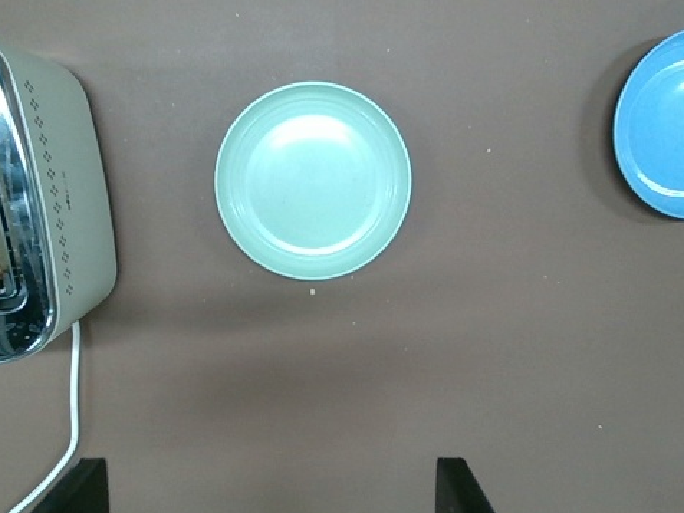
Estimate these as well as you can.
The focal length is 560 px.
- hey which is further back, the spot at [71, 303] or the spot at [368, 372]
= spot at [368, 372]
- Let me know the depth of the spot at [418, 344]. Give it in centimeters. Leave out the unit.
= 62.9
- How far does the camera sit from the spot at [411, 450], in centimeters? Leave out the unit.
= 65.1
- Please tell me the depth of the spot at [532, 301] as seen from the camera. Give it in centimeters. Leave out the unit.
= 63.4
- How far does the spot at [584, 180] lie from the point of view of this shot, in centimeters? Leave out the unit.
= 61.6
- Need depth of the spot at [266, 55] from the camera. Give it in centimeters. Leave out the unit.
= 56.0
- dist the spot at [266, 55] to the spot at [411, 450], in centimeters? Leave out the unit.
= 46.6
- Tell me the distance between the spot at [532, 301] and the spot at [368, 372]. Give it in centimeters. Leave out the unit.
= 20.0
